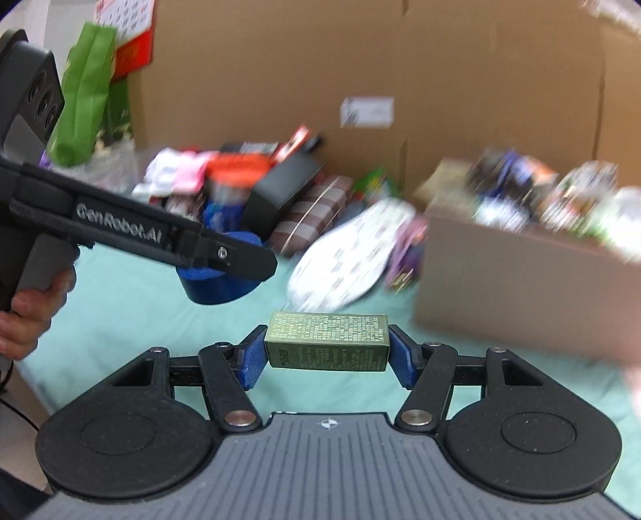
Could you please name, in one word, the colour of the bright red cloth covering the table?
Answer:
Teal
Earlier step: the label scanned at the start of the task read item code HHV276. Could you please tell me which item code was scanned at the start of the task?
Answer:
The item code scanned at the start was HHV276.
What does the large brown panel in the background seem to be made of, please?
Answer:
It seems to be made of cardboard.
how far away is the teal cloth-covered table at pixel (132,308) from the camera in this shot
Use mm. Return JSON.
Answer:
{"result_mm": 281}
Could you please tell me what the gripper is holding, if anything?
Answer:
The gripper is holding a small green box with printed text on it.
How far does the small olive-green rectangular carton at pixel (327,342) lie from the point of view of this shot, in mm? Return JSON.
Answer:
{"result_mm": 119}
